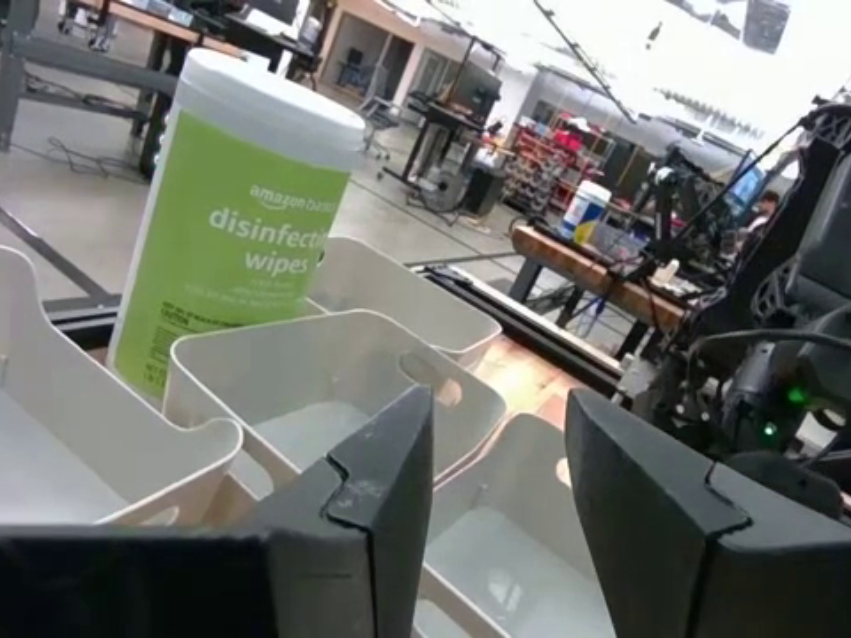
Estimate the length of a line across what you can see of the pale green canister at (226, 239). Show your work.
Actual size ~ 9.9 cm
Edges: (144, 213), (314, 268)
Apparent size = sqrt((314 - 144)**2 + (268 - 213)**2) = 179 px
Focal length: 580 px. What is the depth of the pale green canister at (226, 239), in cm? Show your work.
Depth = focal length * actual size / apparent size = 580 * 9.9 / 179 = 32.1 cm
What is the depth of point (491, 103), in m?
4.952
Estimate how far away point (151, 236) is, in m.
0.323
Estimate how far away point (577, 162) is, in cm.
487.9
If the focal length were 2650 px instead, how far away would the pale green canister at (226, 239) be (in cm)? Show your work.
Depth = focal length * actual size / apparent size = 2650 * 9.9 / 179 = 146.6 cm
